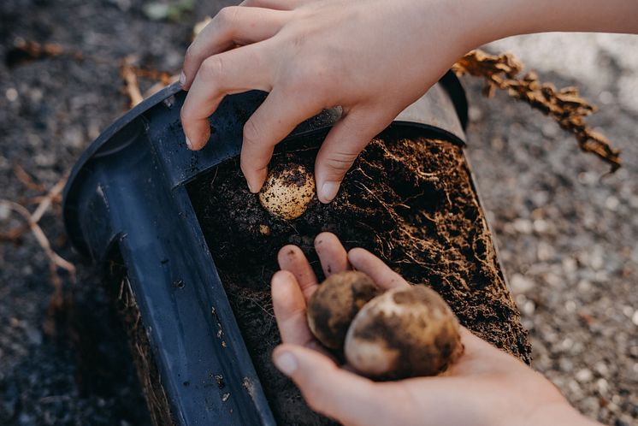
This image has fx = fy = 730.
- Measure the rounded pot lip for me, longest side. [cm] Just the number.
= 25
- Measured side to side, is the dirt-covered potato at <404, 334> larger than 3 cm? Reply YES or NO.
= YES
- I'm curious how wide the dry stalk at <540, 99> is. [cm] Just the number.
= 2
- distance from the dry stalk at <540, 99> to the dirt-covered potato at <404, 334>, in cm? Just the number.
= 25
